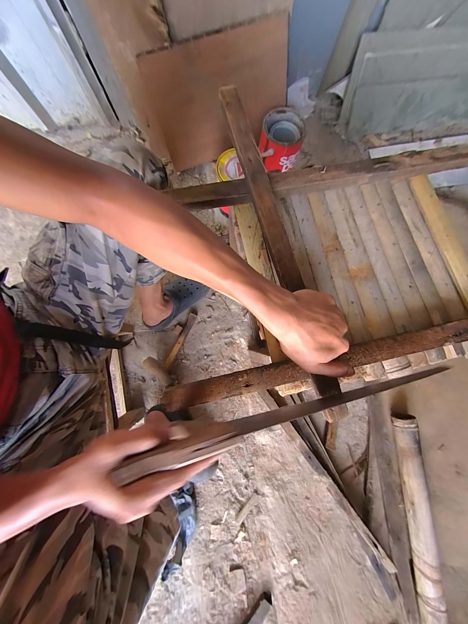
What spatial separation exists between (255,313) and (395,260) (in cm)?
29.0

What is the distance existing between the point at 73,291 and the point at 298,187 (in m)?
0.442

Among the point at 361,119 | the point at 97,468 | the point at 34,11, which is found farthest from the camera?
the point at 361,119

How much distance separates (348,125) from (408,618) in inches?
65.53

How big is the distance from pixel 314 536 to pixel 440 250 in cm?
83.1

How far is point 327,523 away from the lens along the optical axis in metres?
0.621

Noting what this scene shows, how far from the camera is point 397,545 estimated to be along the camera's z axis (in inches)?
22.88

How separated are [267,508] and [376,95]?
5.027 feet

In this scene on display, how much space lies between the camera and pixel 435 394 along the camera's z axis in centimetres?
69.5

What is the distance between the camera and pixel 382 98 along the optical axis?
77.7 centimetres

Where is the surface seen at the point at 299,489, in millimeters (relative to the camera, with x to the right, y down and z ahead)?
(209, 560, 635)

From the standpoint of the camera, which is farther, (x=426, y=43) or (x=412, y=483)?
(x=426, y=43)

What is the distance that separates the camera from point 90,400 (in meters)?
0.401

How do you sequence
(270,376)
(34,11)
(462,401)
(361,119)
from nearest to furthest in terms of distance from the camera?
(270,376) < (34,11) < (462,401) < (361,119)

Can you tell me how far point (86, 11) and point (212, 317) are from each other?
0.825 m

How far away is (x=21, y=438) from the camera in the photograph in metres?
0.325

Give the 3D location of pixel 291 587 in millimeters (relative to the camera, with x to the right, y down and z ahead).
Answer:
(168, 809, 589)

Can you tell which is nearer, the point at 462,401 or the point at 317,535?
the point at 317,535

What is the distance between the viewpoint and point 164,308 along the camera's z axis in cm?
62.6

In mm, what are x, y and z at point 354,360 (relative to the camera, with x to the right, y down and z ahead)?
(175, 71, 292)

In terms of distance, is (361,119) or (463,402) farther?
(361,119)

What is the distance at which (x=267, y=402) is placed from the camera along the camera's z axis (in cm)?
66.0

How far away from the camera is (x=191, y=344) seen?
733 mm
